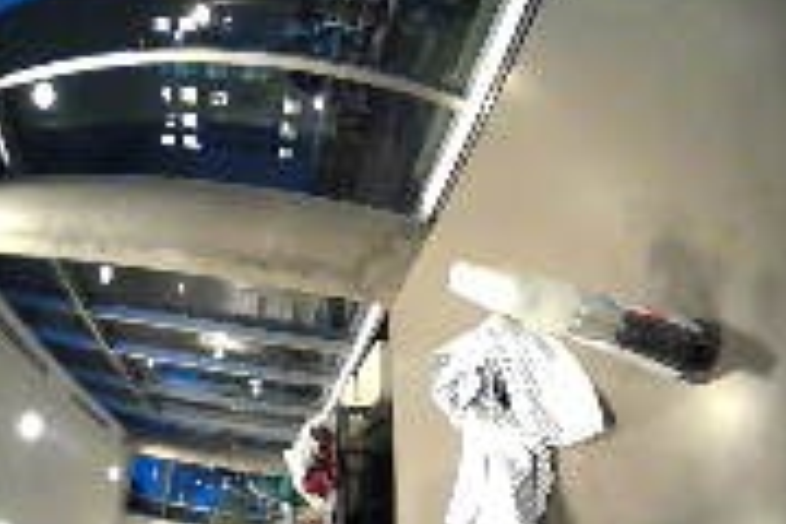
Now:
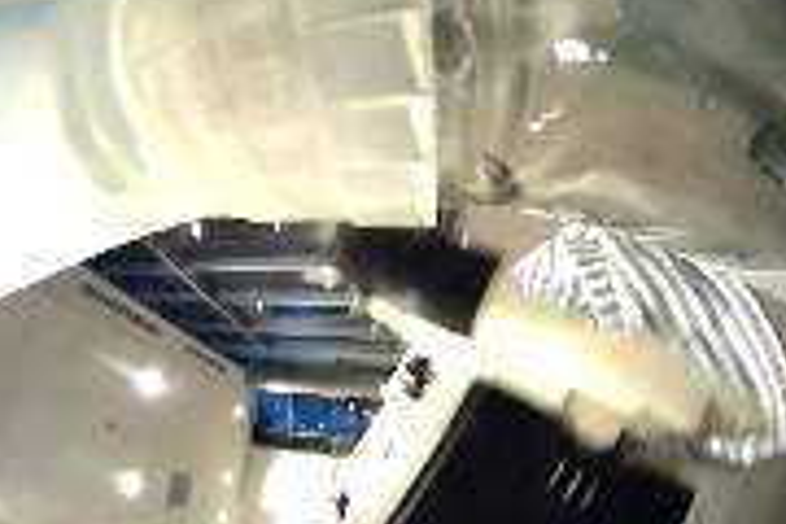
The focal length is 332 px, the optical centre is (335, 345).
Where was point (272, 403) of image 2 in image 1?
[150, 469]
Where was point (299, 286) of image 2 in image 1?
[193, 349]
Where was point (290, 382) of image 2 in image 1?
[171, 448]
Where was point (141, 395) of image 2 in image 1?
[20, 437]
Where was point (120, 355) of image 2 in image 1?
[3, 389]
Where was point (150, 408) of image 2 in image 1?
[27, 454]
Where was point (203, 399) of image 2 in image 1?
[80, 454]
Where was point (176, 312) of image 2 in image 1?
[70, 355]
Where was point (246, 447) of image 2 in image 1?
[120, 513]
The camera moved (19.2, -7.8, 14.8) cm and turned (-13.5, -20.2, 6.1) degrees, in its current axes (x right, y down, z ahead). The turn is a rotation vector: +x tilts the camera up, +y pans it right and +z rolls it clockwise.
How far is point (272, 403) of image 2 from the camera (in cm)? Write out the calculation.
Same point in image 1: (150, 469)
Lens distortion: too large to triangulate
Depth by eye ~ 725.0 cm
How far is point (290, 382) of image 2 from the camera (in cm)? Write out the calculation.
Same point in image 1: (171, 448)
Lens distortion: too large to triangulate
Depth by eye ~ 650.8 cm
